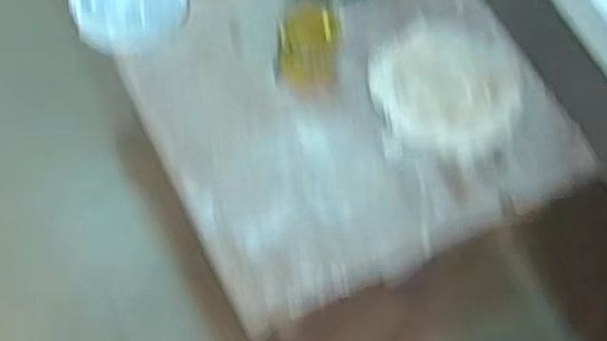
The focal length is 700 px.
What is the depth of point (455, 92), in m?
0.858
